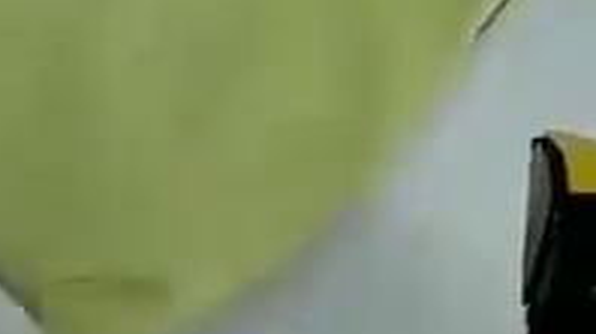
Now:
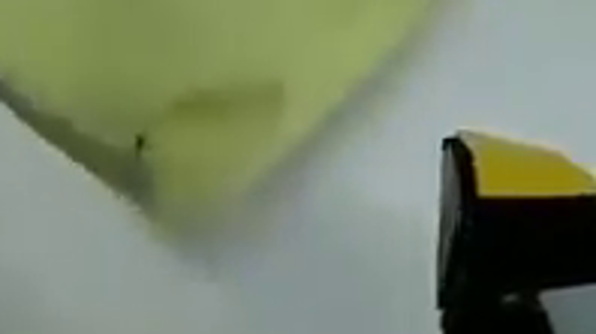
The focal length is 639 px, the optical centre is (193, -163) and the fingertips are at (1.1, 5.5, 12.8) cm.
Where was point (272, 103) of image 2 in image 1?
[162, 297]
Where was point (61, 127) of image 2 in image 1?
out of view
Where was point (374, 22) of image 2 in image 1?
[315, 190]
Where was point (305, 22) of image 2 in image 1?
[236, 186]
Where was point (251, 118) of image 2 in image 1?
[141, 306]
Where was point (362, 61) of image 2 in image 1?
[294, 235]
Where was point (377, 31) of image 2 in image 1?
[317, 201]
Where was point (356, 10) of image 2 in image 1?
[297, 174]
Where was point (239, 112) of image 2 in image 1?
[130, 299]
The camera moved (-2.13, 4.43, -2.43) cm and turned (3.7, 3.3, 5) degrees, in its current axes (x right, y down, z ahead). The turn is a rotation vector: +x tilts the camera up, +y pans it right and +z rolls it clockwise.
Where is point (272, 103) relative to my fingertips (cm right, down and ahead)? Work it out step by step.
Match in image 1: (162, 297)
Lens distortion: too large to triangulate
Depth ≈ 14.5 cm
Right of the camera ≈ 1.9 cm
Down from the camera ≈ 6.5 cm
Offset = (right, down, depth) − fingertips = (1.9, 6.5, 14.5) − (1.1, 5.5, 12.8) = (0.8, 1.0, 1.7) cm
Would closing now pinch that exact spot? no
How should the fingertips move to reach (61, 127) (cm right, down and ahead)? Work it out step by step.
Match in image 1: out of view, so can't triangulate
Depth ≈ 15.5 cm
Right of the camera ≈ -3.5 cm
Down from the camera ≈ 7.7 cm
Offset = (right, down, depth) − fingertips = (-3.5, 7.7, 15.5) − (1.1, 5.5, 12.8) = (-4.6, 2.2, 2.7) cm
Would closing now pinch that exact spot? no
